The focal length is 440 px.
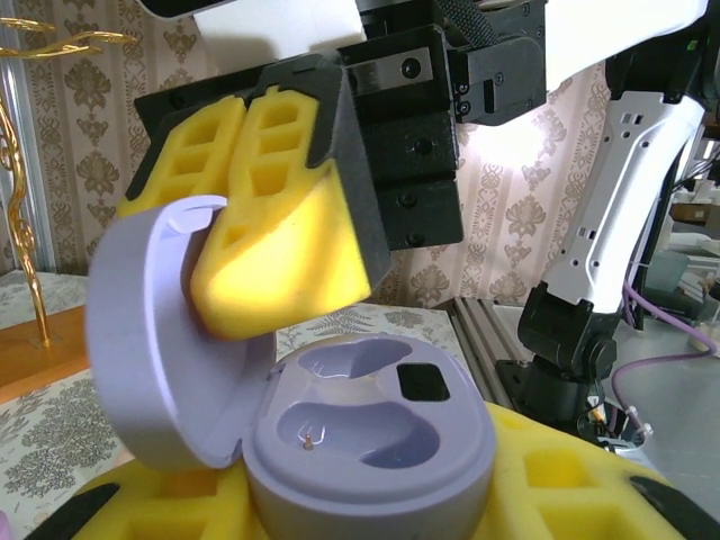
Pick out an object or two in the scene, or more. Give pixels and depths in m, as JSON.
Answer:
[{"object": "lid", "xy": [146, 338], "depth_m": 0.055}, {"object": "lilac case", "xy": [371, 433], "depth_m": 0.071}]

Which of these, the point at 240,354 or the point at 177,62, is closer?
the point at 240,354

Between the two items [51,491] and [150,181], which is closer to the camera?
[150,181]

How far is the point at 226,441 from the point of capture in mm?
65

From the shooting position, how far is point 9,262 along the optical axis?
0.709 metres

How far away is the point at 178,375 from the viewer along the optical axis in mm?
64

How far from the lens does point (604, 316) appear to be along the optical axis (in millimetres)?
407

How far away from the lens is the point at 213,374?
0.245 feet

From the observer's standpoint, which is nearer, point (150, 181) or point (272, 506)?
point (272, 506)

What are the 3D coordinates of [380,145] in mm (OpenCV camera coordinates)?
(5, -40, 141)

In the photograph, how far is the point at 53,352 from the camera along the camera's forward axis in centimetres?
48.0

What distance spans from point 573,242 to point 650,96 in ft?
0.444

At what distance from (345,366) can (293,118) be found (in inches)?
2.36

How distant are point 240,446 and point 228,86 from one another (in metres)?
0.109

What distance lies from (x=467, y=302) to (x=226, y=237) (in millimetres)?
717

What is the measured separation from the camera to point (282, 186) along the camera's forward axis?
0.090 metres

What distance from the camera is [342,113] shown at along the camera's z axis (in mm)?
99

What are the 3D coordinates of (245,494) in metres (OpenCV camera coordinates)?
(-0.016, 0.031, 0.060)
